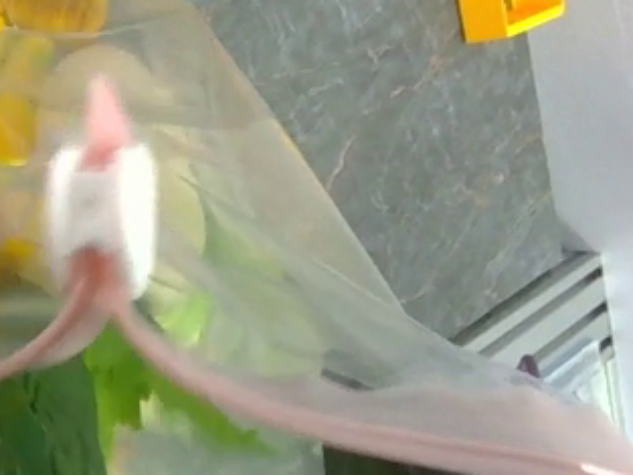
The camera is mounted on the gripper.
### Determine the distance from the point at (326, 130) to the point at (373, 203).
A. 2 inches
B. 4 inches
C. 1 inch
D. 8 inches
A

### Tell me if the point at (431, 118) is beyond 40 inches from the camera.
A. Yes
B. No
B

### what depth is the point at (518, 340) at
A. 26 inches
B. 47 inches
C. 14 inches
D. 8 inches
A

### From where this photo was taken, how far away is the point at (534, 195)?
A. 26 inches
B. 16 inches
C. 44 inches
A

### If I'm looking through this camera, how far away is the point at (605, 7)?
A. 25 inches
B. 12 inches
C. 53 inches
A

### How far from the camera would you say the point at (326, 130) is?
A. 39 inches
B. 20 inches
C. 74 inches
D. 141 inches
B

